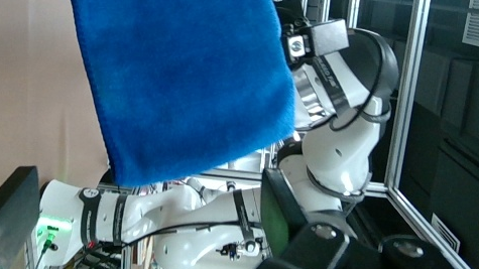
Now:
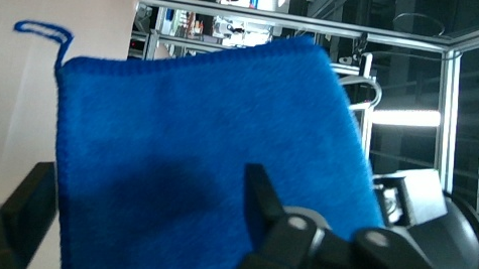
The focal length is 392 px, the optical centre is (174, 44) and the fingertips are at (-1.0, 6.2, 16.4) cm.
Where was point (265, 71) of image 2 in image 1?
out of view
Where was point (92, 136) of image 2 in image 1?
[98, 27]
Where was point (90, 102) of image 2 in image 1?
[93, 6]
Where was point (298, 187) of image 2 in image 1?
[230, 42]
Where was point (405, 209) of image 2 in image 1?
[313, 47]
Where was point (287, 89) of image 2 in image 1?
out of view
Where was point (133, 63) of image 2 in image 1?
out of view
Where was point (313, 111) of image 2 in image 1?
out of view
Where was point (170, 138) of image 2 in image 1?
[147, 21]
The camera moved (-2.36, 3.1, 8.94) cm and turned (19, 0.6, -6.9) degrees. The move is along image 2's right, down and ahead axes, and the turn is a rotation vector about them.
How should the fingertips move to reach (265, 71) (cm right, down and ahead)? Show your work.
In image 1: out of view, so can't triangulate
Depth by eye ~ 18.9 cm
Right of the camera = (x - centre x) * depth / focal length = (265 - 174) * 18.9 / 392 = 4.4 cm
Down from the camera = (y - centre y) * depth / focal length = (71 - 44) * 18.9 / 392 = 1.3 cm
Offset = (right, down, depth) - fingertips = (4.4, 1.3, 18.9) - (-1.0, 6.2, 16.4) = (5.4, -4.9, 2.5) cm
Is that point where the fingertips would close? no
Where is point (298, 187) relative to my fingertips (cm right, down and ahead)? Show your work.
In image 1: (230, 42)
Lens distortion: small
Without the rotation = (230, 42) rotated by (-19, -0.6, 6.9) degrees = (221, 183)
Shift in x = 221 - 298 = -77 px
Pixels from centre = 221 - 174 = 47 px
Depth = (focal length * move right - pixels from centre * move ahead) / shift = (392 * (-2.36) - 47 * 8.94) / (-77) = (-925.12 - 420.18) / (-77) = -1345.3 / (-77) = 17.5 cm
Right of the camera = (x - centre x) * depth / focal length = (298 - 174) * 17.5 / 392 = 5.5 cm
Down from the camera = (y - centre y) * depth / focal length = (187 - 44) * 17.5 / 392 = 6.4 cm
Offset = (right, down, depth) - fingertips = (5.5, 6.4, 17.5) - (-1.0, 6.2, 16.4) = (6.5, 0.2, 1.1) cm
Is that point where the fingertips would close? no
